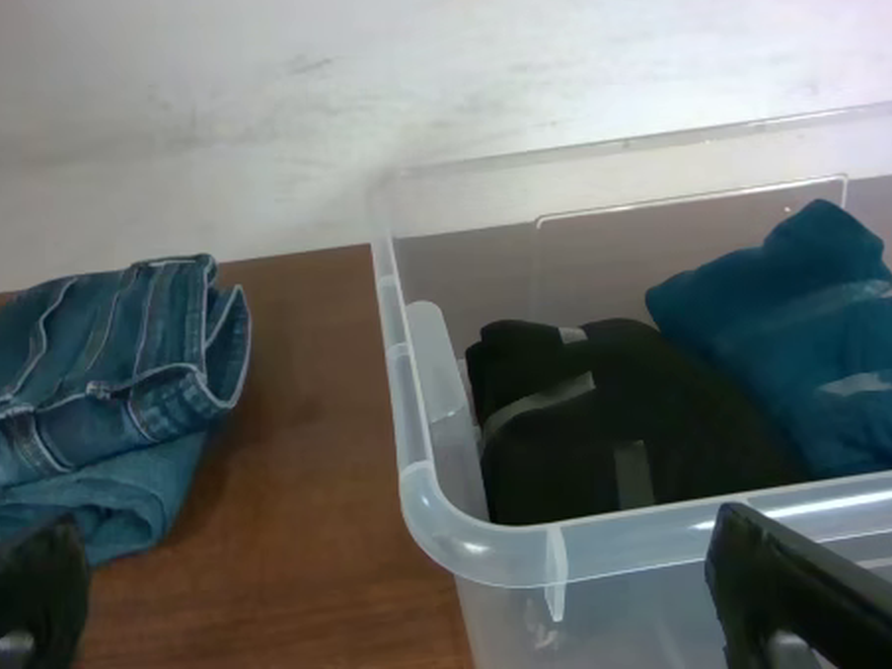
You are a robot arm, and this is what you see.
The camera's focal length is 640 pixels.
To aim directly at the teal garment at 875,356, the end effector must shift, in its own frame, down.
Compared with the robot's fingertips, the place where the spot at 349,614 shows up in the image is lower.
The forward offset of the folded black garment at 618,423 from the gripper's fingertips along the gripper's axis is 5.9 in.
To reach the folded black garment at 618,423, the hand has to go right.
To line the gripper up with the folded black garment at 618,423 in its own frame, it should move 3.6 in right and 3.4 in down.
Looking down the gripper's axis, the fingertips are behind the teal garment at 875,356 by 7.0 in.
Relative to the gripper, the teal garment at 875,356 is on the right.
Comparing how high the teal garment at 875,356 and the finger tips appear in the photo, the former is higher.
